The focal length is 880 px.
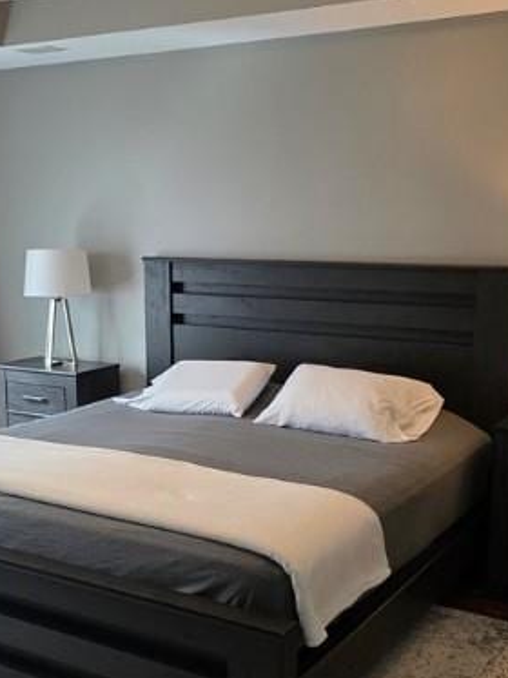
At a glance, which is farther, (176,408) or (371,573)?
(176,408)

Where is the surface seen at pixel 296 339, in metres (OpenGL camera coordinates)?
(0.21, -0.01, -4.35)

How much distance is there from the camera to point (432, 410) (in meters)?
3.81

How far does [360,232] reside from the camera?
168 inches

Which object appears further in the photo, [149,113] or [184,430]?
[149,113]

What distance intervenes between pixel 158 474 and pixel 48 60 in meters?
2.84

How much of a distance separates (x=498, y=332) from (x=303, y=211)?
1143 millimetres

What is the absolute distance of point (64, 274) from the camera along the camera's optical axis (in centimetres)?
476

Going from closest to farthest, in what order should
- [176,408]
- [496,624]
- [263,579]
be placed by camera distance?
[263,579] → [496,624] → [176,408]

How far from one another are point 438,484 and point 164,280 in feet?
6.68

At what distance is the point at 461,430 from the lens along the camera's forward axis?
3.76 m

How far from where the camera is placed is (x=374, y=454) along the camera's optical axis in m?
3.37

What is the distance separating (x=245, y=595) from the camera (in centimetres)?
235

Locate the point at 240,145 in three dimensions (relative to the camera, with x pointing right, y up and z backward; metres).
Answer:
(-0.07, 0.99, -4.54)

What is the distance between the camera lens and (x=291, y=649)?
2.21m

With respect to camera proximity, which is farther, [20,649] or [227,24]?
[227,24]

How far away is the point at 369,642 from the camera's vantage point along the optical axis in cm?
273

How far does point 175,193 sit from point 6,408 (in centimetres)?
155

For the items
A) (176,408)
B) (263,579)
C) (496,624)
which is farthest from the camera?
(176,408)

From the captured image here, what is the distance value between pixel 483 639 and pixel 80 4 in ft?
10.8

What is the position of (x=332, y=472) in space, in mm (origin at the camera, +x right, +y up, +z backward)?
(278, -476, -3128)

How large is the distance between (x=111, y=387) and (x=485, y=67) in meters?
2.57

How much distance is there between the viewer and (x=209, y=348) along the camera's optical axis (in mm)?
4624
